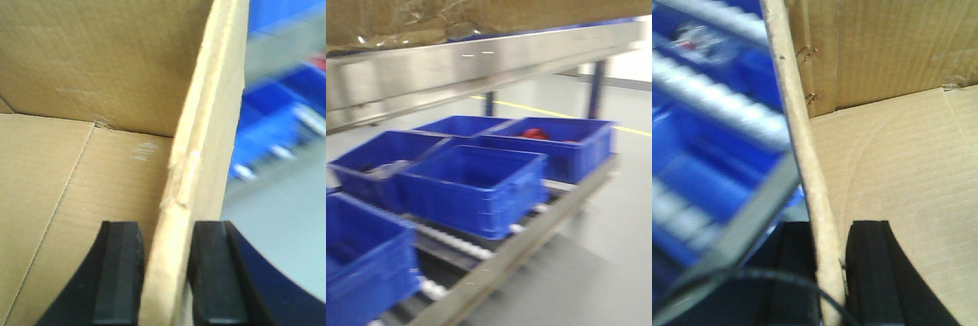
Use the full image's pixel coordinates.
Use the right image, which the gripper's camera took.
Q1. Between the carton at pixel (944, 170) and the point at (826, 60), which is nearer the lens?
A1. point at (826, 60)

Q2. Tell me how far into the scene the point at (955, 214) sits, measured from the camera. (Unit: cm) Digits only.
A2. 28.2

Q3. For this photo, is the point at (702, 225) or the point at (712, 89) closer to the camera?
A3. point at (702, 225)

